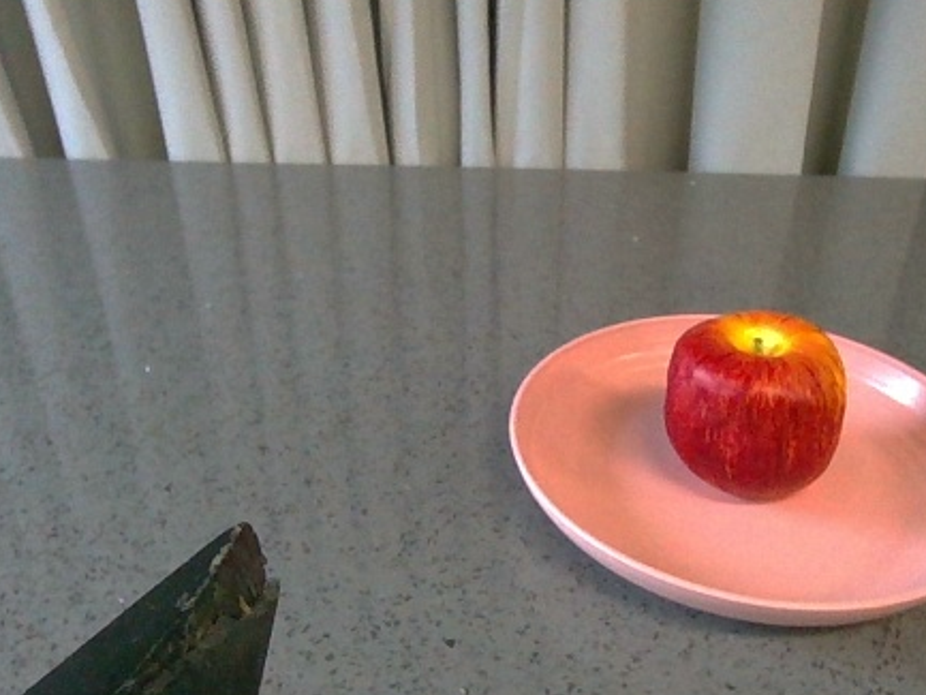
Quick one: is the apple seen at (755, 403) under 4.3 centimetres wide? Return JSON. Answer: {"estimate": false}
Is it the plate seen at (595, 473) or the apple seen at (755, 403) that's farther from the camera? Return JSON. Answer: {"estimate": "plate"}
